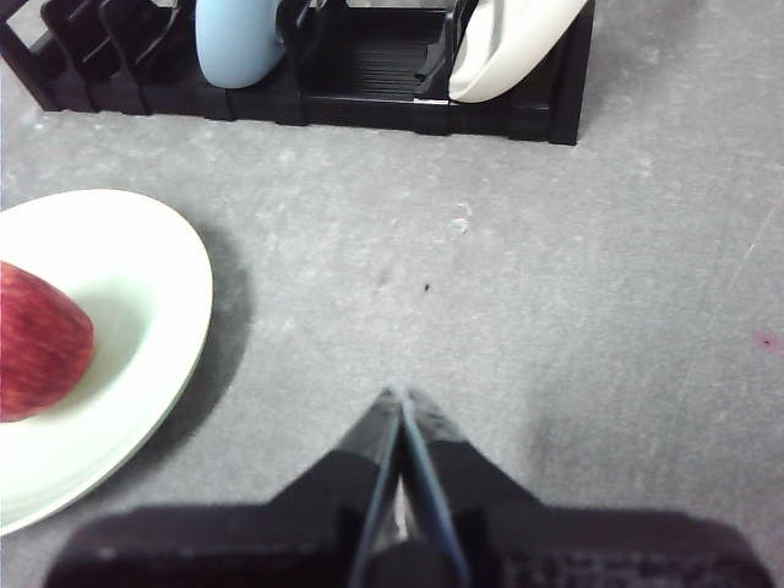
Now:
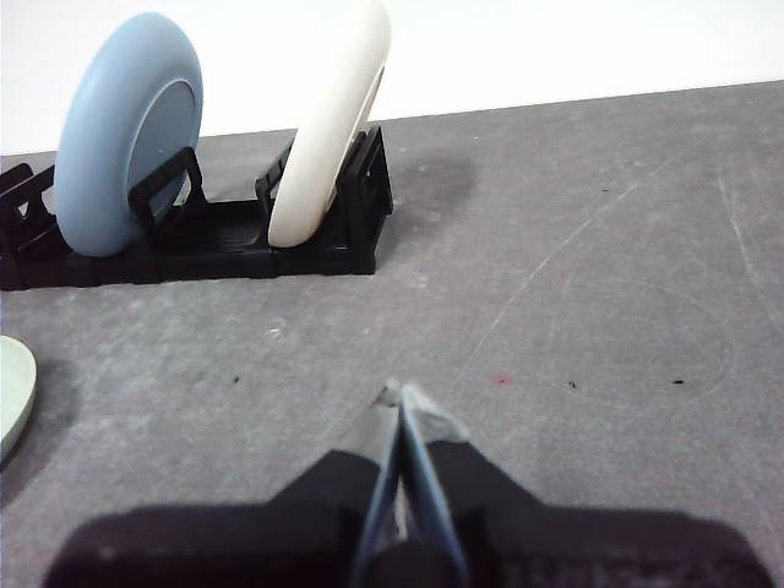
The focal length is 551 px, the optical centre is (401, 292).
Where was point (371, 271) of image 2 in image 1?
[573, 140]
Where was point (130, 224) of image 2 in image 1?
[274, 48]
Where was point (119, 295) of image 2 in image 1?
[262, 139]
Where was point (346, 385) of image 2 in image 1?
[562, 316]
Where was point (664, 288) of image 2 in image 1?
out of view
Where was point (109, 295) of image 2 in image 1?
[251, 137]
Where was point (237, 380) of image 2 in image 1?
[427, 288]
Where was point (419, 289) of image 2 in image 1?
[642, 179]
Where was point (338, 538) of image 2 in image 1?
on the gripper
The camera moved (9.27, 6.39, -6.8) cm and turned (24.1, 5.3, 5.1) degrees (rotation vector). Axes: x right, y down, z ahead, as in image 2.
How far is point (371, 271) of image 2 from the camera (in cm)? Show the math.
Match in image 1: (573, 140)
Lens distortion: small
Corrected for the turn = (573, 140) rotated by (-24.1, -5.3, -5.1) degrees = (511, 365)
Disparity in x = 511 - 371 = 140 px
Pixels from centre = 511 - 401 = 110 px
Depth = (focal length * move right - pixels from centre * move ahead) / disparity = (551 * 9.27 - 110 * (-6.8)) / 140 = (5107.77 - (-748)) / 140 = 5855.77 / 140 = 41.8 cm
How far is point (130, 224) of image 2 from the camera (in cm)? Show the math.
Match in image 1: (274, 48)
Lens distortion: small
Corrected for the turn = (274, 48) rotated by (-24.1, -5.3, -5.1) degrees = (221, 305)
Disparity in x = 221 - 130 = 91 px
Pixels from centre = 221 - 401 = -180 px
Depth = (focal length * move right - pixels from centre * move ahead) / disparity = (551 * 9.27 - (-180) * (-6.8)) / 91 = (5107.77 - 1224) / 91 = 3883.77 / 91 = 42.7 cm
